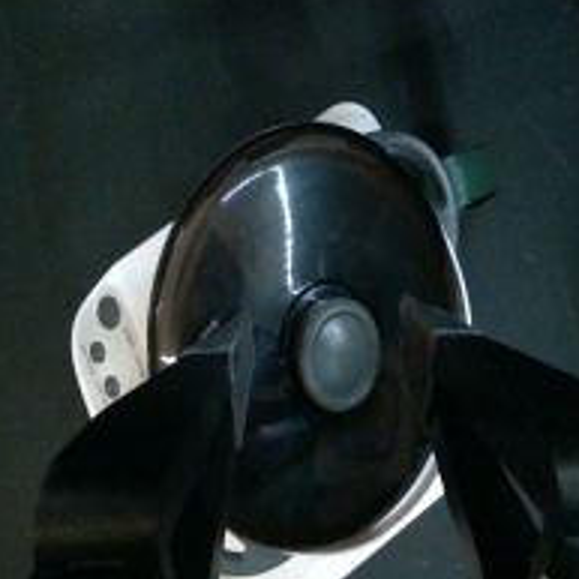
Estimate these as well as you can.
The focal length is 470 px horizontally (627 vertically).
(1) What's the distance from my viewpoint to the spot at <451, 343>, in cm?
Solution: Looks like 10.9 centimetres.
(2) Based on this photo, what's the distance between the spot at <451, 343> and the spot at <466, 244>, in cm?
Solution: Straight line: 17.3 centimetres.
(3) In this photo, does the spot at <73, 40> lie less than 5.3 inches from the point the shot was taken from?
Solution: No.
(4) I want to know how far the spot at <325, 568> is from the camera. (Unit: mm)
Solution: It's 227 millimetres away.
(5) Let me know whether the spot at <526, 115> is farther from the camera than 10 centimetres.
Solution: Yes.
